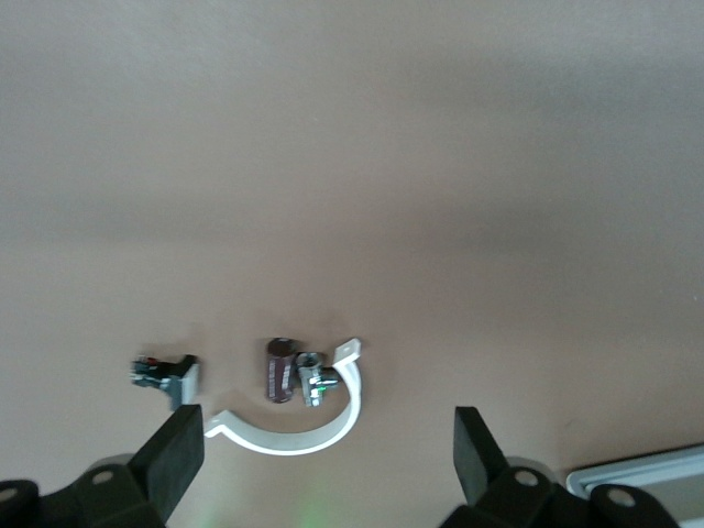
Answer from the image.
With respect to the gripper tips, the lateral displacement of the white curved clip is 2.7 inches to the left.
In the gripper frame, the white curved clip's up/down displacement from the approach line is 6.3 inches down.
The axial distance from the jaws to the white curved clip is 11.6 inches.
